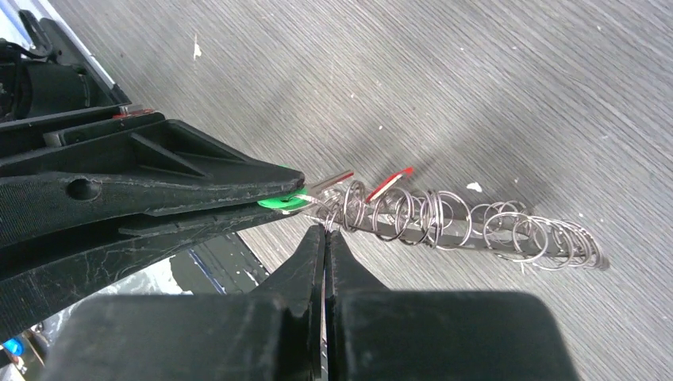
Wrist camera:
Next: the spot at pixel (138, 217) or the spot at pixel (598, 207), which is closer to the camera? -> The spot at pixel (138, 217)
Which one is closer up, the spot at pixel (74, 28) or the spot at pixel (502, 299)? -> The spot at pixel (502, 299)
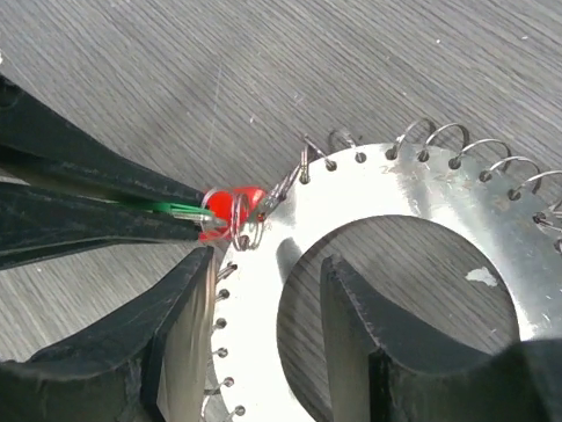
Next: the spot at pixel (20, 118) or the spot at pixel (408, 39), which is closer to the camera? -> The spot at pixel (20, 118)
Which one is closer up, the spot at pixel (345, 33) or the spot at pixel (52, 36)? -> The spot at pixel (345, 33)
